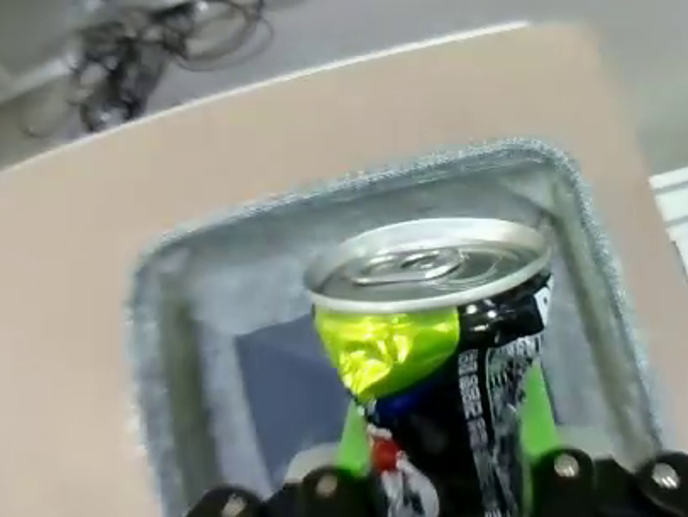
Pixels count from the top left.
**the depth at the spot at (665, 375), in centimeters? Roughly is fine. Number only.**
31

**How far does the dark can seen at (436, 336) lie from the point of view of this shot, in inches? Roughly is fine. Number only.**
4

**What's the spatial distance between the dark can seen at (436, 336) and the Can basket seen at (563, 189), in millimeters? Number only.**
191

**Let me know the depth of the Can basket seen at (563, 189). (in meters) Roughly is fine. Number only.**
0.27

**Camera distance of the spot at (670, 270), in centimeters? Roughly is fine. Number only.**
32

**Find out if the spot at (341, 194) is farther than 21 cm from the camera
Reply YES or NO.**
YES

